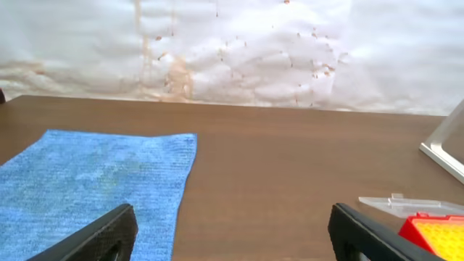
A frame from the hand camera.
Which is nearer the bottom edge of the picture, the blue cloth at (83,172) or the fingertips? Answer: The fingertips are closer to the bottom edge than the blue cloth at (83,172).
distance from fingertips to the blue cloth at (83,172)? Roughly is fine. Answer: Close to 14 in.
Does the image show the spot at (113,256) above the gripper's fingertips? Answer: No.
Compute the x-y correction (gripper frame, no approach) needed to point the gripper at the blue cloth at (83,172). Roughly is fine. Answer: The gripper should go 9 in left and 6 in down.
